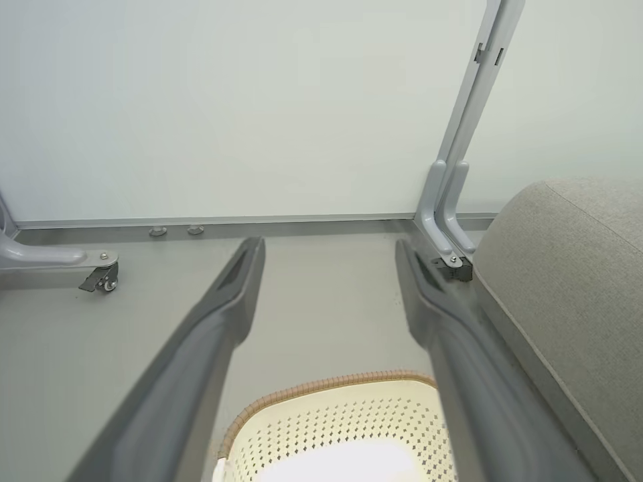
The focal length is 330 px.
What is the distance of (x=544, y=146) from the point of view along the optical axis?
0.83m

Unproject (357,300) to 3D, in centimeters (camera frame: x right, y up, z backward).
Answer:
(7.9, -12.9, -71.3)

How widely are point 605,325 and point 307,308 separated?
479 millimetres

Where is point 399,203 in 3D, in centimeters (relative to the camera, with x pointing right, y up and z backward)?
(20.4, 9.9, -85.1)

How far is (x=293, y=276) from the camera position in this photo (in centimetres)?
74.8

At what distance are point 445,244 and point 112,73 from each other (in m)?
0.76

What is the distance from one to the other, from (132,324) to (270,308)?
255mm

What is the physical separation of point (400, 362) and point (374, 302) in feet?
0.47

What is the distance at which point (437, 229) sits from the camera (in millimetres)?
830

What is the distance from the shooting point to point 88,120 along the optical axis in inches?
22.45

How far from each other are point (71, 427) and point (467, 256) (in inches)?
32.38

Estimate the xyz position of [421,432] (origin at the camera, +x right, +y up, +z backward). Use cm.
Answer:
(13.9, -26.5, -45.5)

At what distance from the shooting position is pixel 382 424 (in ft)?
1.53

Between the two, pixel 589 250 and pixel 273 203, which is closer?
pixel 589 250

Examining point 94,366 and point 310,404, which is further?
point 94,366

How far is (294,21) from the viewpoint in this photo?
0.55 meters

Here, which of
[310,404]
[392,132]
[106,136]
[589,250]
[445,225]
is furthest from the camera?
[445,225]

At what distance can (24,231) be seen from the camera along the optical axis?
26.91 inches

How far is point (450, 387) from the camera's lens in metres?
0.07

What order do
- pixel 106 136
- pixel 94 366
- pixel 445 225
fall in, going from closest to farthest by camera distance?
pixel 94 366 → pixel 106 136 → pixel 445 225

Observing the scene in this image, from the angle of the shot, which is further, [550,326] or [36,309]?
[36,309]

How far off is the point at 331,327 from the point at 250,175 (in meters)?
0.36

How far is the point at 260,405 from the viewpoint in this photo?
14.38 inches
